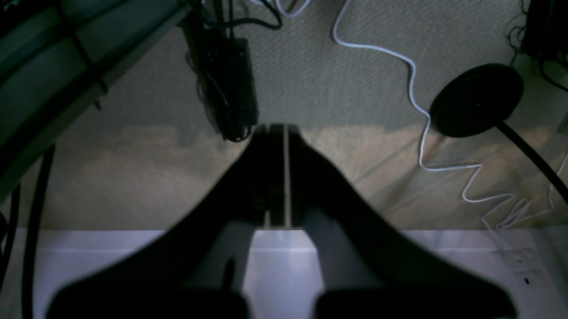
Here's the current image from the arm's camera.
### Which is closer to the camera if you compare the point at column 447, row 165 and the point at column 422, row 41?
point at column 422, row 41

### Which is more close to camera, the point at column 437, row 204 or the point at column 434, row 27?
point at column 434, row 27

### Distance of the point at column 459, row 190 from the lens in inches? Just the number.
34.7

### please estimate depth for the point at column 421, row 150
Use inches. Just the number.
29.3

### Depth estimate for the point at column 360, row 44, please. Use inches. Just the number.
20.7

